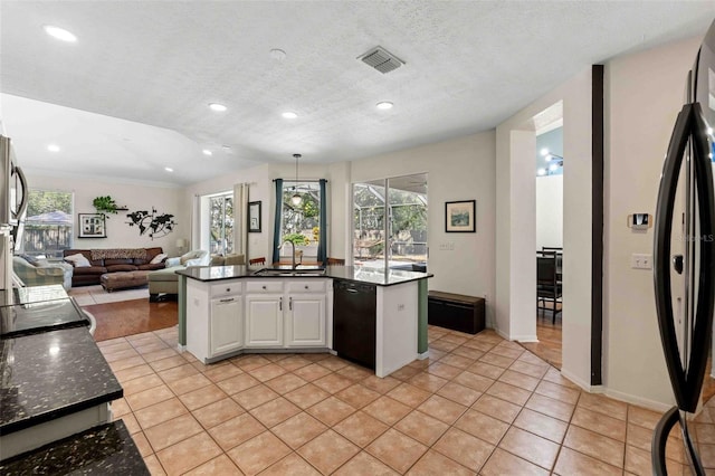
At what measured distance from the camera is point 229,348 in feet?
10.6

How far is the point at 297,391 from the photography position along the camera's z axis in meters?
2.63

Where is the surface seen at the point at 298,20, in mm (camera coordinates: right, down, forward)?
(-372, -1377, 2025)

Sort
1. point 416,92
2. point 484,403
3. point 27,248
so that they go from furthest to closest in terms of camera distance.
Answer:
point 27,248
point 416,92
point 484,403

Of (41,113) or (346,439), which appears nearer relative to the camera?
(346,439)

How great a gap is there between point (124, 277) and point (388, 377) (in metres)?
6.69

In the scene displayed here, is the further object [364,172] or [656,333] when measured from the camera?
[364,172]

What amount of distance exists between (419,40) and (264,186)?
15.5 feet

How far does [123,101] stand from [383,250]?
4005 millimetres

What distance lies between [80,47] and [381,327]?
3.16 meters

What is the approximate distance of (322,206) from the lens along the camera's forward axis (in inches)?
243

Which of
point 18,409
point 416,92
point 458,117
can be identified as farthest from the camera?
point 458,117

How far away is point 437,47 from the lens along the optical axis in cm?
231

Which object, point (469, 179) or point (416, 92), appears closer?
point (416, 92)

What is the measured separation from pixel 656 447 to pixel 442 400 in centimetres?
188

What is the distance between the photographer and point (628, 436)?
6.72 ft

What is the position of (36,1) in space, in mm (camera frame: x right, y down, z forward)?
(-1850, -1361, 1841)

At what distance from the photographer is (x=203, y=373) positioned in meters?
2.97

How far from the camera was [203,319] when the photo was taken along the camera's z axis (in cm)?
316

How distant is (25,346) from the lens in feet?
3.61

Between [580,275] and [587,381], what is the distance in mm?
871

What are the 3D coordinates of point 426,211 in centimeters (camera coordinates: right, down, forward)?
(107, -41, 500)

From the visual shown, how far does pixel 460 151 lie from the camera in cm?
451
